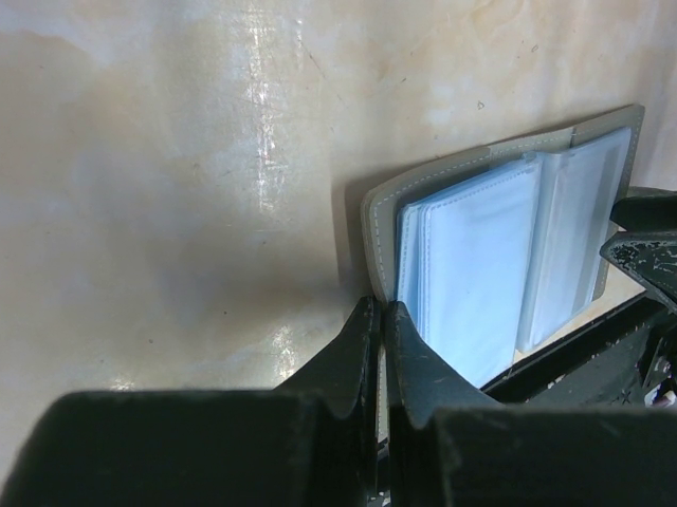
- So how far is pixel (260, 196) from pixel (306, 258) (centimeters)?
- Approximately 2.4 centimeters.
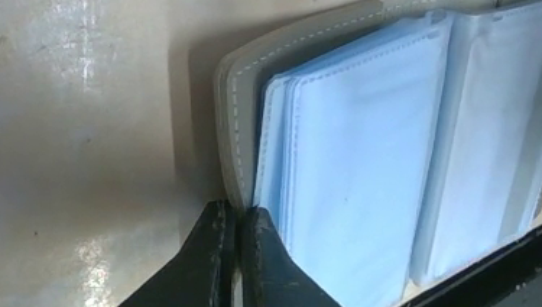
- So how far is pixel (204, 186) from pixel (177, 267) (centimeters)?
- Approximately 4.9 centimeters.
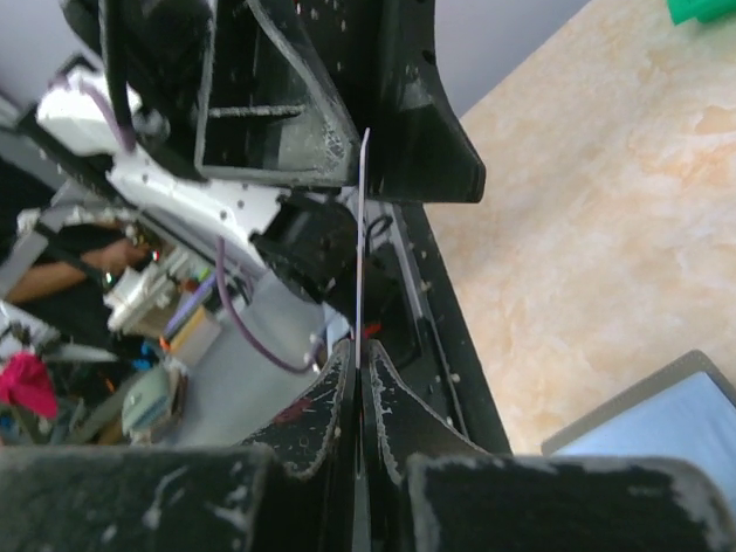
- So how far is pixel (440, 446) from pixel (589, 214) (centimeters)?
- Approximately 37.9 centimeters.
